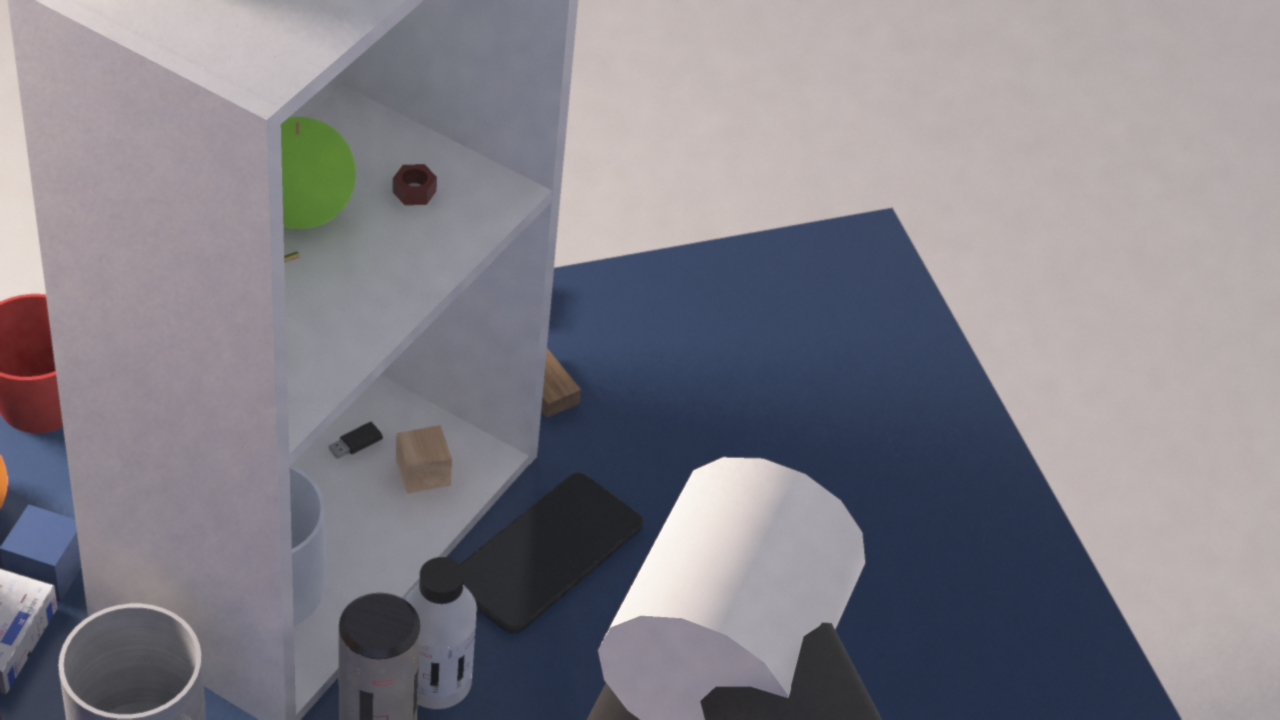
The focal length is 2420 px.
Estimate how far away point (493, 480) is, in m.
1.826
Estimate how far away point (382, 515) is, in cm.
179.4
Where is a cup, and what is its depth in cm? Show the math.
Location: (28, 359)
Edge pixels: (15, 296), (33, 432)
Size in the image = √((33 − 15)² + (432 − 296)²) = 137 px
Physical size ≈ 10.3 cm
Depth = focal length × physical size / size in the image = 2420 × 10.3 / 137 = 181.9 cm
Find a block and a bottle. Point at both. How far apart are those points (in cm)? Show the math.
Block: pixel (43, 549), depth ≈ 170.7 cm
Bottle: pixel (444, 633), depth ≈ 163.4 cm
Gap in the image plane ≈ 29.3 cm
Depth gap = 170.7 − 163.4 = 7.3 cm
Total distance = √(gap in the image plane² + depth gap²) = √(29.3² + 7.3²) = 30.2 cm
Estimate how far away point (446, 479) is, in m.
1.811
